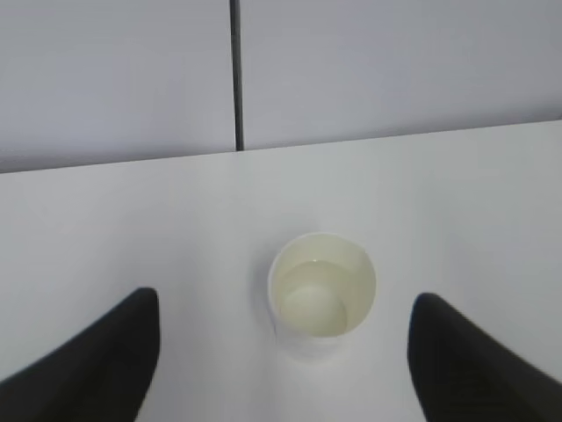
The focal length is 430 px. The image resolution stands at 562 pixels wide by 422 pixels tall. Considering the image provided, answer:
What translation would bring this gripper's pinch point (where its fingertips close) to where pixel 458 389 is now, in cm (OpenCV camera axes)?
(3.5, 0.9, -2.9)

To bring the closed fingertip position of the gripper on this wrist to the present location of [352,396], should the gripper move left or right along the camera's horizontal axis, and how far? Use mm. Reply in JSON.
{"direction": "right", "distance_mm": 50}

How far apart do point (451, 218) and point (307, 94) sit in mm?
183

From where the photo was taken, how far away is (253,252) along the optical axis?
384 millimetres

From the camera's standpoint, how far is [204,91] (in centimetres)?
39.2

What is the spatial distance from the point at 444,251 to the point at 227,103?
0.794ft

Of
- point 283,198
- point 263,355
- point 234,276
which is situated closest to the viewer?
point 263,355

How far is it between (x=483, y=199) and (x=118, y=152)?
37.1 cm

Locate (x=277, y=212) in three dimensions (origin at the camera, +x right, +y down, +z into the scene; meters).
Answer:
(-0.003, 0.015, 0.412)

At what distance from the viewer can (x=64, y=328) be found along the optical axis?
335 mm

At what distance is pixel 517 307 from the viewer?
36.5cm

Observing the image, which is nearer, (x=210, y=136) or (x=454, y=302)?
(x=454, y=302)

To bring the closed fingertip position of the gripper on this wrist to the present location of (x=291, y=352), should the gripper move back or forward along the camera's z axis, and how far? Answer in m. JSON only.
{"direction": "forward", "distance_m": 0.212}

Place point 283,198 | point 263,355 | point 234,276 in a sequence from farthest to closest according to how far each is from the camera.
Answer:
point 283,198 → point 234,276 → point 263,355

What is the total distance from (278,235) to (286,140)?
11.9 cm

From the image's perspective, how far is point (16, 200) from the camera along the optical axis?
404 millimetres

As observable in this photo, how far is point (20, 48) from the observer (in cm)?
33.7

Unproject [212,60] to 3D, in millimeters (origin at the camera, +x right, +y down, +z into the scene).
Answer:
(-58, -115, 367)

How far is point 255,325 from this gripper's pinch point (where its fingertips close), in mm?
236

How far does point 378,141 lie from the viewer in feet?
1.557

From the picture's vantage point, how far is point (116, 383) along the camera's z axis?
9.2 cm

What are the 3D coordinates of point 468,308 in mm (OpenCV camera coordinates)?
(156, 93, 362)

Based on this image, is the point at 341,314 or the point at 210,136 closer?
the point at 341,314

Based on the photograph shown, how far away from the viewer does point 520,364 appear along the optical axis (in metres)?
0.084

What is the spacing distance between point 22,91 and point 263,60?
0.675ft

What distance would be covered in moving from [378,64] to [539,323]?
26.1cm

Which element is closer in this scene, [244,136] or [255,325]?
[255,325]
